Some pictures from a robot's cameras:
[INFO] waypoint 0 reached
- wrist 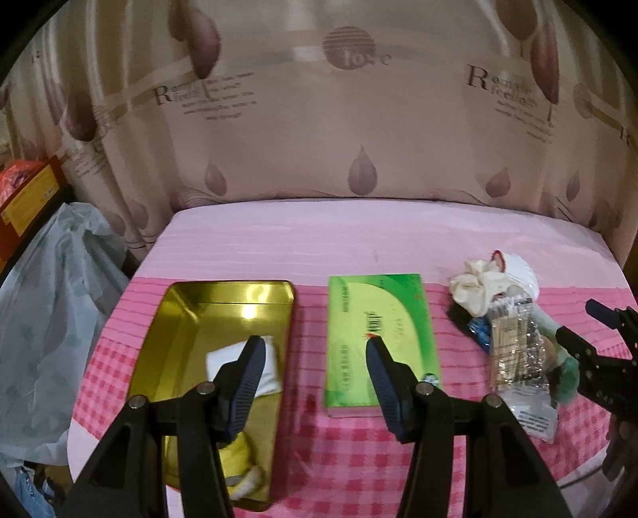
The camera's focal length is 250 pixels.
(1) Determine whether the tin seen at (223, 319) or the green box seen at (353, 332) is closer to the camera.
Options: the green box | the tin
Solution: the green box
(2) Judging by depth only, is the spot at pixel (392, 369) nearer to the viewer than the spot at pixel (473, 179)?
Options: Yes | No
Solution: Yes
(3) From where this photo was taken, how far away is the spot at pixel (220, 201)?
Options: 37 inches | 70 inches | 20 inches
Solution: 20 inches
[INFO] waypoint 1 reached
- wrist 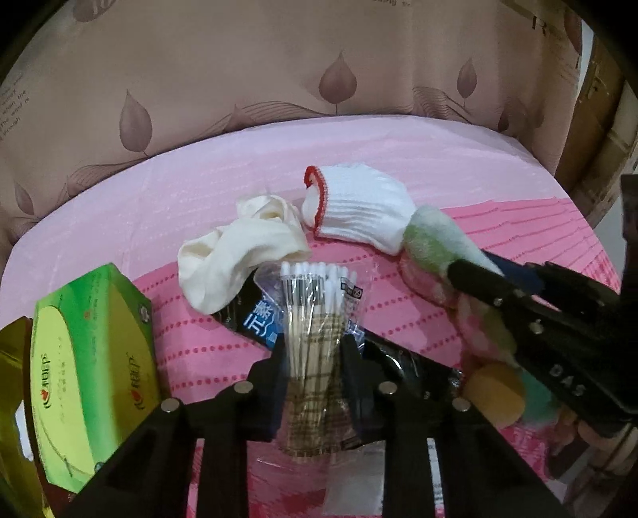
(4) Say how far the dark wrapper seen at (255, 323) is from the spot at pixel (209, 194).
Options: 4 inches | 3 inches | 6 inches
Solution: 6 inches
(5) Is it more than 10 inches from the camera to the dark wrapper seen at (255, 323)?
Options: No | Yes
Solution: No
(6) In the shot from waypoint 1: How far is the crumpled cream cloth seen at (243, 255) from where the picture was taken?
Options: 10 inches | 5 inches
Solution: 5 inches
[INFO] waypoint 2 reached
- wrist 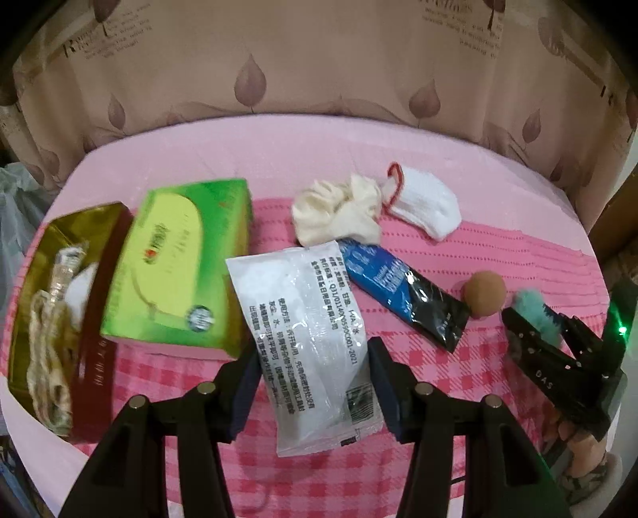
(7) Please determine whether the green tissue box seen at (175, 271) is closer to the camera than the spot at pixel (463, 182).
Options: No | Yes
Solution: Yes
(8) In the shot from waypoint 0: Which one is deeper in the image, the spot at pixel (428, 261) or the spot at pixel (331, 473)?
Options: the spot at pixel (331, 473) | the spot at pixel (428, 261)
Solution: the spot at pixel (428, 261)
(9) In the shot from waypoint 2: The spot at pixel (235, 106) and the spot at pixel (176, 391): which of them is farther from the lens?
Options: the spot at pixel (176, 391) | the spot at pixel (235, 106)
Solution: the spot at pixel (235, 106)
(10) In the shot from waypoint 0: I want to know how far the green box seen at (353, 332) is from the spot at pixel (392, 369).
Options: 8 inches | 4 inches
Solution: 4 inches
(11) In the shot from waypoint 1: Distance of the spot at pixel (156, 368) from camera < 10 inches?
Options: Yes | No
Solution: Yes
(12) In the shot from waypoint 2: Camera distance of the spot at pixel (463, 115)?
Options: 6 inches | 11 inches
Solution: 11 inches
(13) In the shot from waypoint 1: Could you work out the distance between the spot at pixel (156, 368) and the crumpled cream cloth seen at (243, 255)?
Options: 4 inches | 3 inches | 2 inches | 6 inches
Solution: 4 inches
